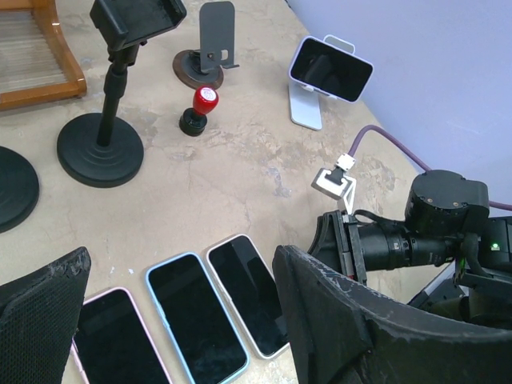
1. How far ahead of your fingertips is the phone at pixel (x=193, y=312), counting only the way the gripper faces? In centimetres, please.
8.8 cm.
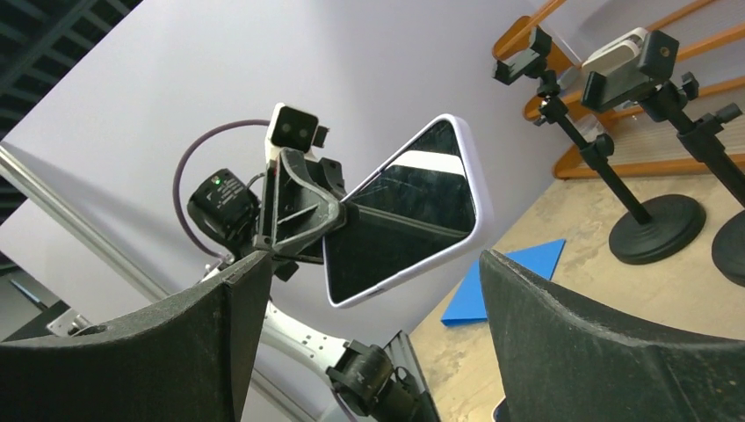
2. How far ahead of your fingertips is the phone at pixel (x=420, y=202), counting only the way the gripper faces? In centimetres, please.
5.7 cm.
